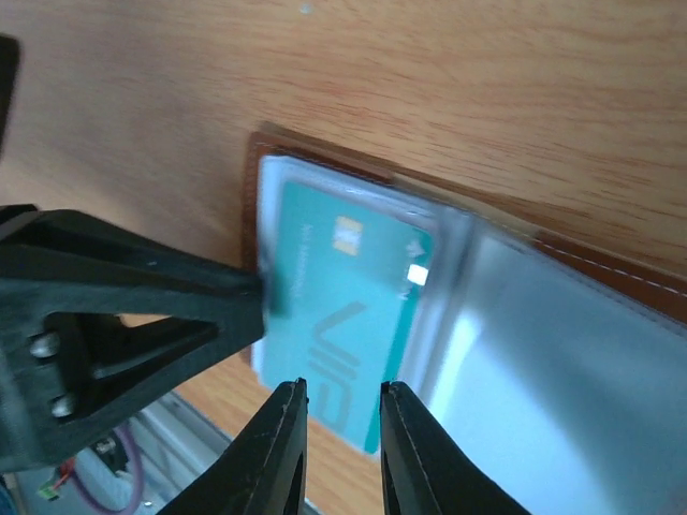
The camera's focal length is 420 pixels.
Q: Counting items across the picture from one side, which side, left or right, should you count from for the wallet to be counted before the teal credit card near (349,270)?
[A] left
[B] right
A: [B] right
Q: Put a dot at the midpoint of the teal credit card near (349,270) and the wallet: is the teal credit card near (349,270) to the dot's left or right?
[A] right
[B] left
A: [B] left
